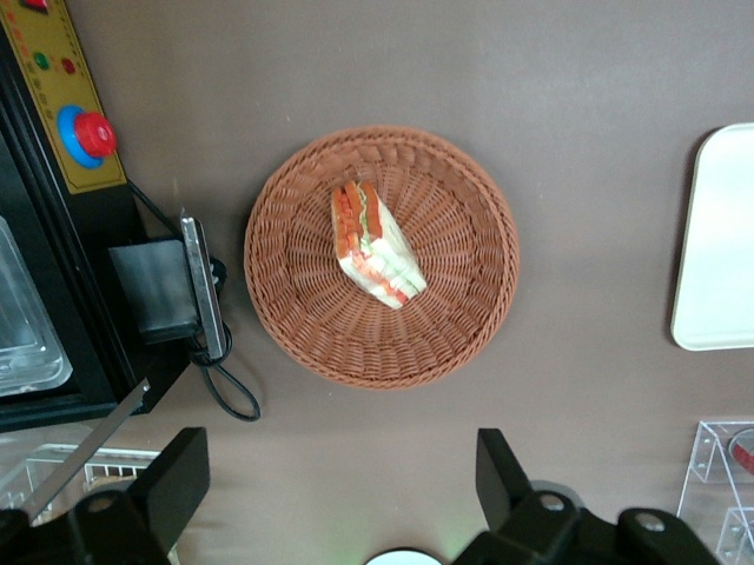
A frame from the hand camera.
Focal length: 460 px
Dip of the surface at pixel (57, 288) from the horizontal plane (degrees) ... 1
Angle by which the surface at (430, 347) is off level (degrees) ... 46
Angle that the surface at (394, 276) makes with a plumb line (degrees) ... 50
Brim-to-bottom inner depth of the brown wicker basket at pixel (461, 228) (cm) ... 4.4
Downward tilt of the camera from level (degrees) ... 72
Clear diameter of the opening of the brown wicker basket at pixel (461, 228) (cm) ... 26.5
